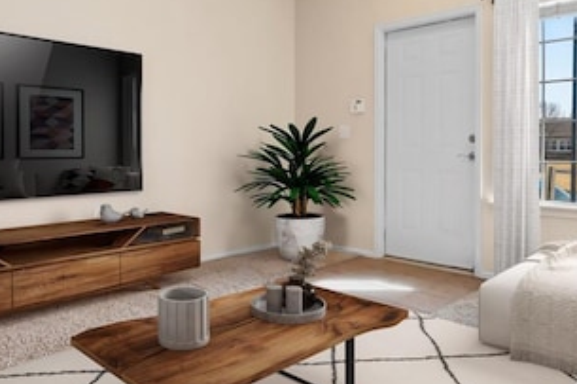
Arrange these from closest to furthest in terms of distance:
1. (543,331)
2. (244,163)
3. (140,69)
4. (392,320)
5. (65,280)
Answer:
(392,320) < (543,331) < (65,280) < (140,69) < (244,163)

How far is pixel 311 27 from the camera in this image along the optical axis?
198 inches

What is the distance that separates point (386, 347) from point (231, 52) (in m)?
3.10

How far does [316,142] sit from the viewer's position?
16.7 feet

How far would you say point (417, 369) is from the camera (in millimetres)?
2363

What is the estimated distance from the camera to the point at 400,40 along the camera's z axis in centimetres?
438

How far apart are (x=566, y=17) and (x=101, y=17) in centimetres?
346

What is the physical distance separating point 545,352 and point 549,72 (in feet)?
7.41

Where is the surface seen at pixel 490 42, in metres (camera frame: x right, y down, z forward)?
(1.58, -1.17, 3.69)

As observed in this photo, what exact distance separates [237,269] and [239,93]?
5.37 feet

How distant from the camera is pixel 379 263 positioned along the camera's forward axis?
4.42m

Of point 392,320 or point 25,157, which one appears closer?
point 392,320

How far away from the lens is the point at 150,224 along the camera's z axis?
3.68 meters

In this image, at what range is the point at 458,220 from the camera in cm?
413

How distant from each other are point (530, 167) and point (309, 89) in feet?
7.93

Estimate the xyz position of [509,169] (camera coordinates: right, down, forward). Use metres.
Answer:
(1.63, -0.17, 3.54)

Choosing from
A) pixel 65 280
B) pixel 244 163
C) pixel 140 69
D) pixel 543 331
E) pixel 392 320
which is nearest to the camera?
pixel 392 320

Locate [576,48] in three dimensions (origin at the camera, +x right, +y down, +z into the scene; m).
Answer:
(2.14, -1.07, 3.45)

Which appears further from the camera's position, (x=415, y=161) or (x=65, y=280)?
(x=415, y=161)

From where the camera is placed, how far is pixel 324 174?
4633 mm

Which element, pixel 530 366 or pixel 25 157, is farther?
pixel 25 157

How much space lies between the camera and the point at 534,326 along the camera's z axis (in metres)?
2.33

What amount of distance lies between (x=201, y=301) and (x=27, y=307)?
1.87 m
